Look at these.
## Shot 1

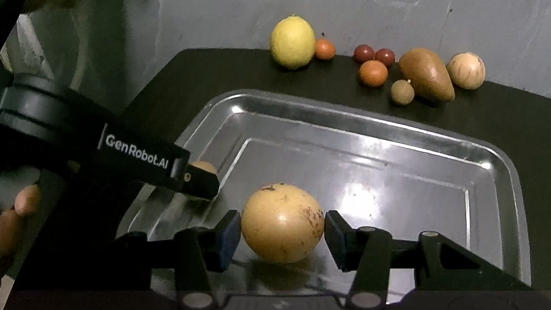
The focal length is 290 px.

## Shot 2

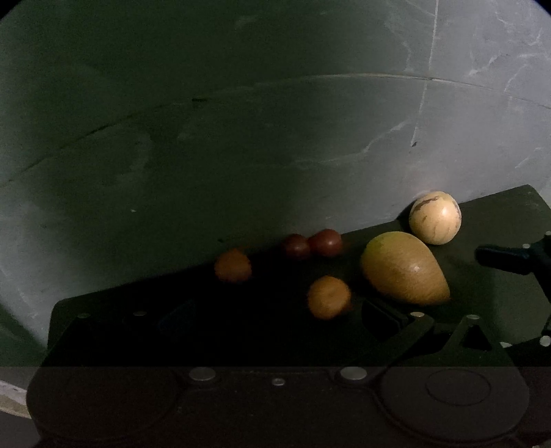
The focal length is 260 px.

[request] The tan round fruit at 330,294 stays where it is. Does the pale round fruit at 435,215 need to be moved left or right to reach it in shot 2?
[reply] Left
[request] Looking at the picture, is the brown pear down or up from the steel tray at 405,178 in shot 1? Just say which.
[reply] Up
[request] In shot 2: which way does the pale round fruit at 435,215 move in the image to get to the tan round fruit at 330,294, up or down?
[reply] Down
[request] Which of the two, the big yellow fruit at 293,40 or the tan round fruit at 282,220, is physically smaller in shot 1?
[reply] The tan round fruit
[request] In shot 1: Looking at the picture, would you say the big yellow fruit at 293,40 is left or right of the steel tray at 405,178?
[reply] Left
